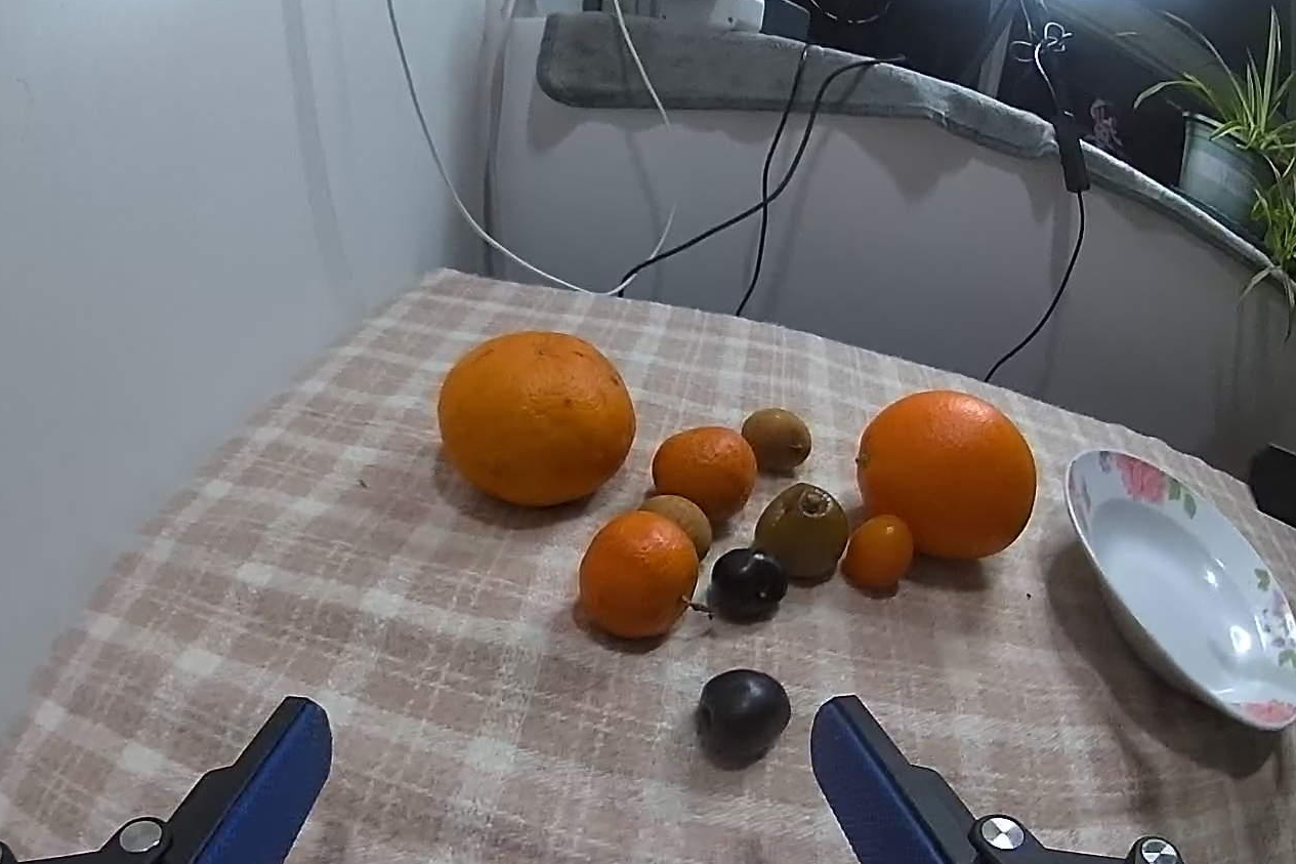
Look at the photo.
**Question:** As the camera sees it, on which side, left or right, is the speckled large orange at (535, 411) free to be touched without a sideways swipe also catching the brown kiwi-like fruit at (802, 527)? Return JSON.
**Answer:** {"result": "left"}

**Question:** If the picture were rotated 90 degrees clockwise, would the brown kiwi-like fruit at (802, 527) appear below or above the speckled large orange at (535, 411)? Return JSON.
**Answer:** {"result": "below"}

